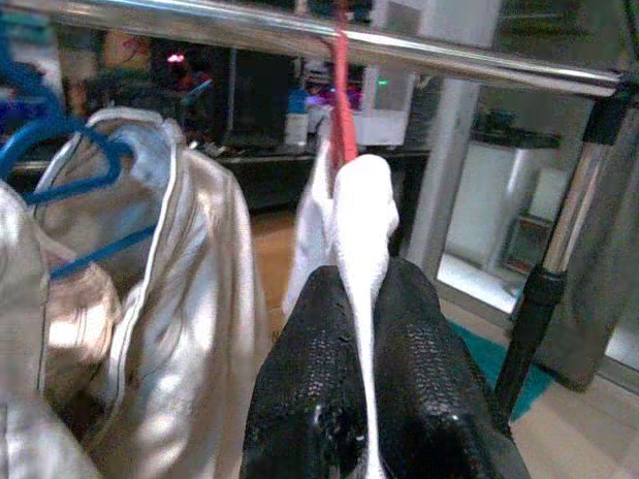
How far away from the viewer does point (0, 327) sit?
18.1 centimeters

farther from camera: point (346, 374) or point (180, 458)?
Point (180, 458)

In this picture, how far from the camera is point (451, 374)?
6.0 centimeters

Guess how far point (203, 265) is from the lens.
30.8 centimeters

